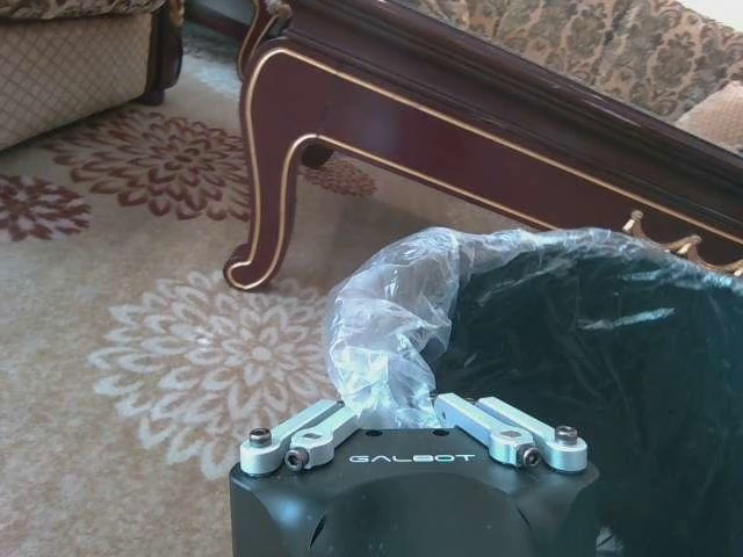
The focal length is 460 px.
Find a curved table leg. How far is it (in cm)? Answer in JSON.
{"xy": [273, 199], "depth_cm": 72.1}
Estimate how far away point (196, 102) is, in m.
1.484
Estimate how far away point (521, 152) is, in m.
0.660
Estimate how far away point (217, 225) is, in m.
0.954
